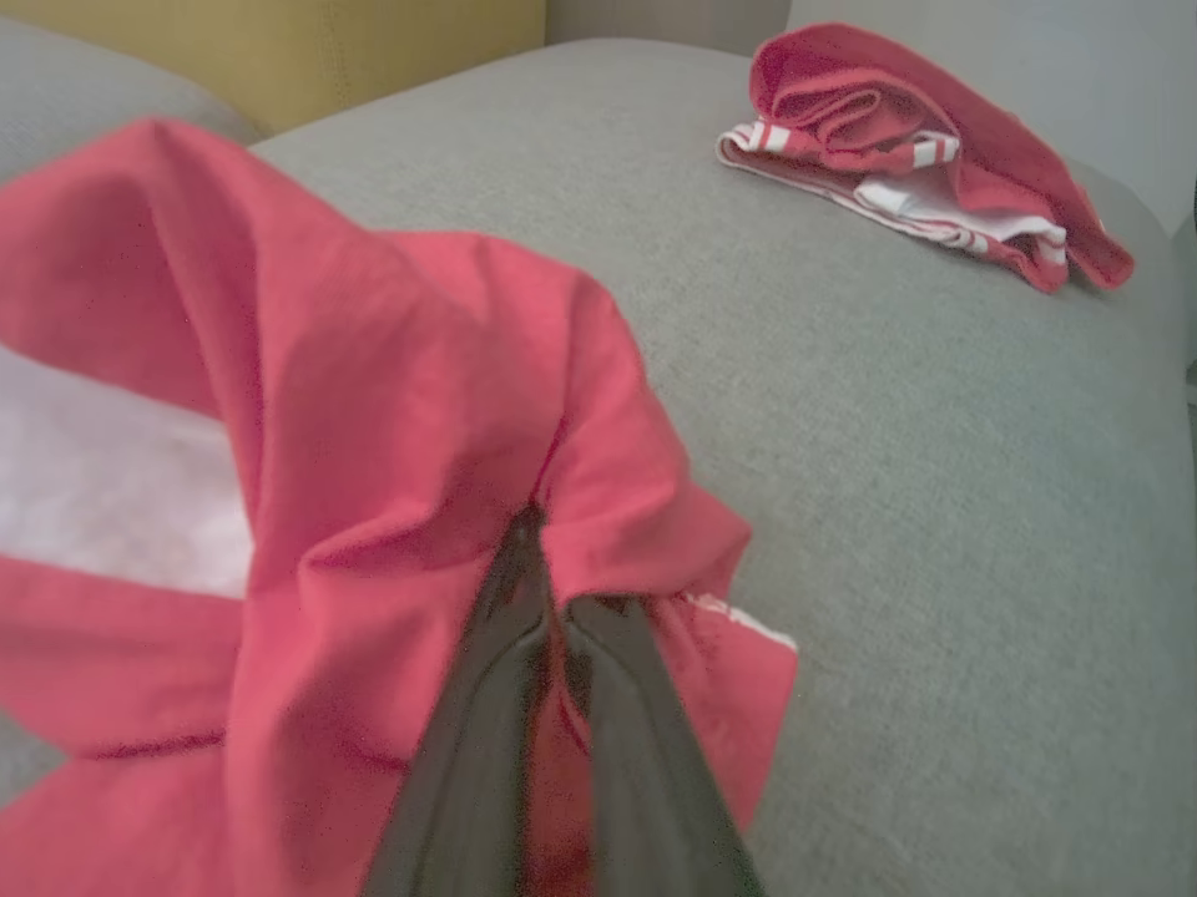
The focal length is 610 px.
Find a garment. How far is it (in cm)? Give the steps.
Pixel: (878, 135)
Opposite edges: (750, 79), (1099, 218)
Size in pixels = sqrt((1099 - 750)^2 + (218 - 79)^2) = 376 px
Physical size ≈ 17.3 cm
Distance = focal length * physical size / size in pixels = 610 * 17.3 / 376 = 28.1 cm
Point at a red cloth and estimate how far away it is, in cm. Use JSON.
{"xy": [844, 89], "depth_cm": 27.7}
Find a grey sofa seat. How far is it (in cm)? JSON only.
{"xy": [928, 412], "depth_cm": 21.0}
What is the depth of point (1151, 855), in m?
0.141
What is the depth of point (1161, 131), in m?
0.640
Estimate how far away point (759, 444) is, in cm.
18.9
